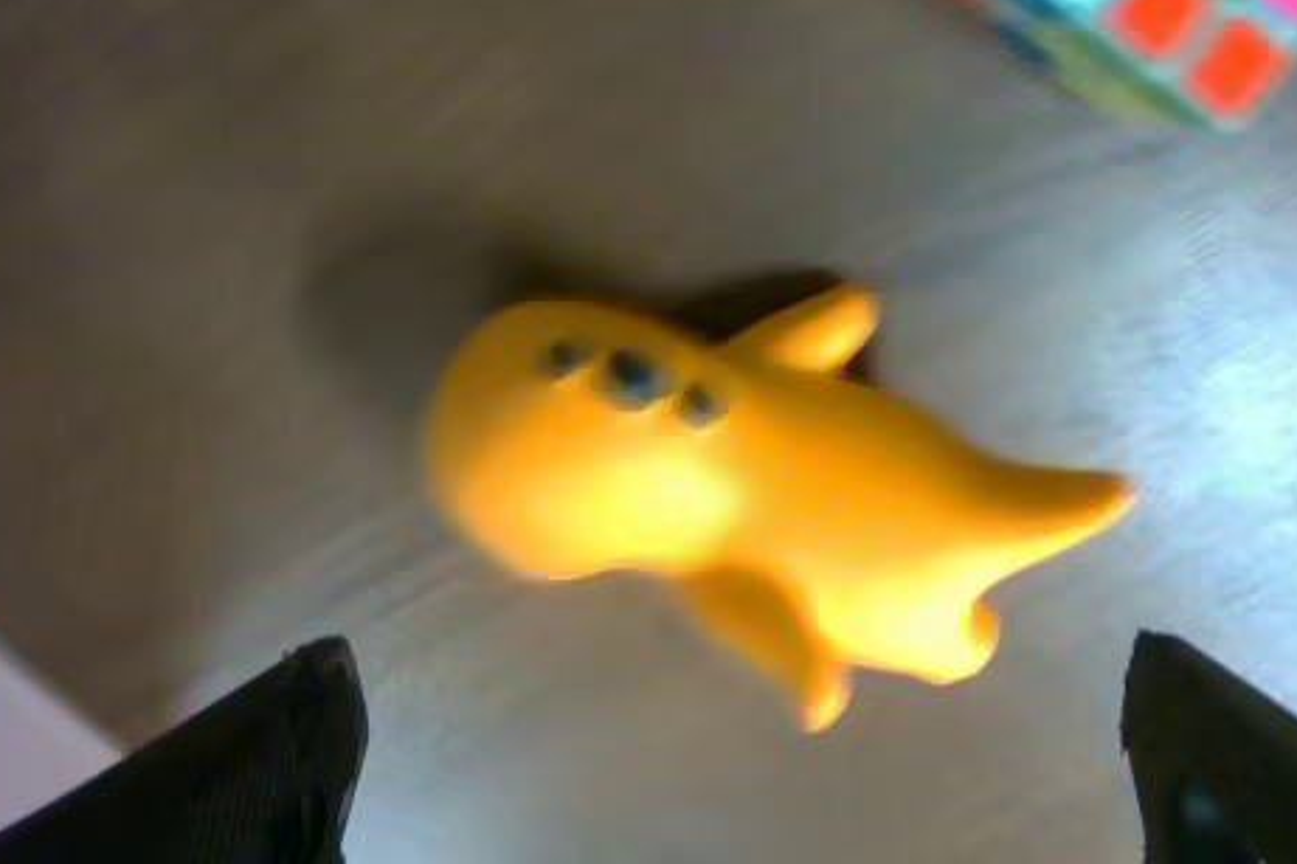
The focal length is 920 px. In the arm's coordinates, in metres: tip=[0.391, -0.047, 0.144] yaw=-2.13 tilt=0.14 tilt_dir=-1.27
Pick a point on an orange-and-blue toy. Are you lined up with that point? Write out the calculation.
Orange-and-blue toy: pixel (645, 451)
Spot straight below the gripper: (682, 382)
Offset right in the picture: about -0.007 m
Offset up in the picture: about -0.011 m
Picture right, in the arm's axes = (cos(yaw), sin(yaw)) = (cos(-2.13), sin(-2.13)) = (-0.531, -0.848)
Picture up, in the arm's axes = (-sin(yaw), cos(yaw)) = (0.848, -0.531)
Move = offset right * picture right + offset up * picture up = -0.007 * (-0.531, -0.848) + (-0.011) * (0.848, -0.531) = (-0.006, 0.012) m
New position = tip + move = (0.391, -0.047) + (-0.006, 0.012) = (0.385, -0.035) m
Length of the move = sqrt((-0.006)^2 + 0.012^2) = 0.013 m
Lined up (within 0.02 m)? 0.013 < 0.02, so yes
